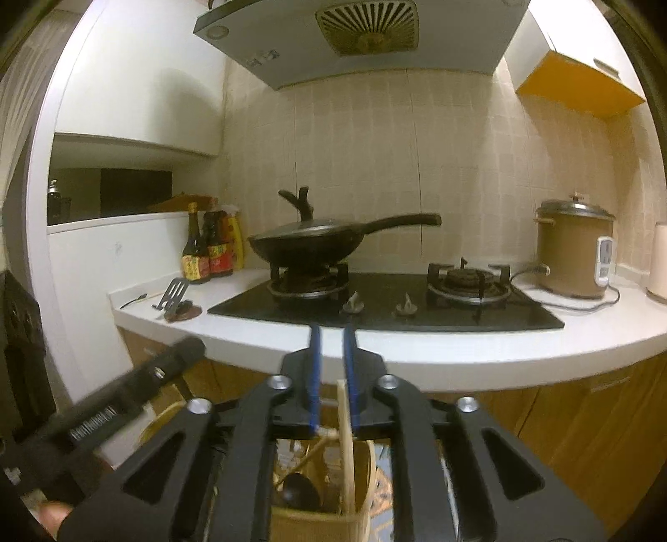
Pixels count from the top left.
### How far would I have to move to get from pixel column 386, row 161 to pixel column 251, row 207 in a straight line, in m? Format: JSON
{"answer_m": 0.555}

### How far does pixel column 386, row 161 lie from the point of view of this shot, in m? Format: JSON
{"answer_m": 0.810}

### Between pixel column 251, row 207 and pixel column 527, row 177, which is further from where the shot was taken? Format: JSON
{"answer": "pixel column 251, row 207"}

### Find the distance between pixel column 474, row 188 and the camera. Report lengths in m. Format: JSON
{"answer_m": 0.745}

